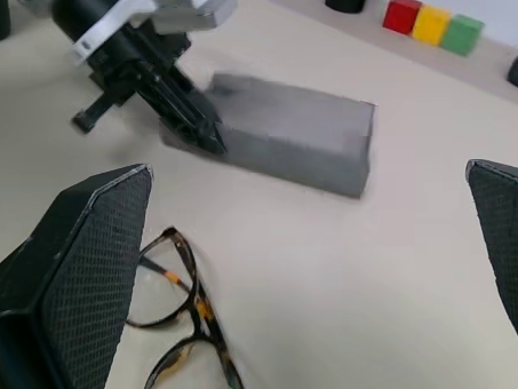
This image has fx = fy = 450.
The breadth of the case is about 11 cm.
